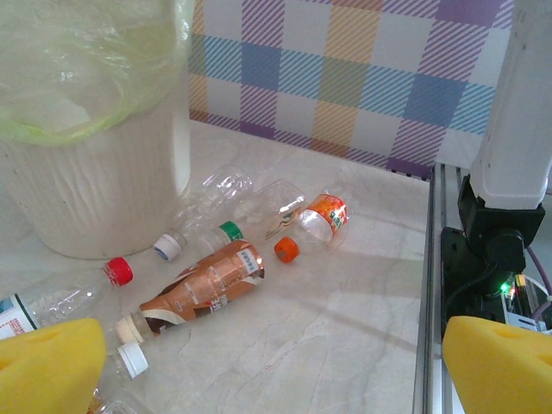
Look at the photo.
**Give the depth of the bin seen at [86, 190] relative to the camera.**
The camera is 13.9 inches from the bin seen at [86, 190].

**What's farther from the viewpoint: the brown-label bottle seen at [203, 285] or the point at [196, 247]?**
My answer is the point at [196, 247].

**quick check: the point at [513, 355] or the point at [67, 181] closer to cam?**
The nearer one is the point at [513, 355].

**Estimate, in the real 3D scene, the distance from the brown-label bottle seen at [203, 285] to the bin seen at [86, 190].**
They're about 6.2 inches apart.

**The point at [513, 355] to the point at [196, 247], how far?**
About 16.6 inches.

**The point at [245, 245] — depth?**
Maybe 15.3 inches.

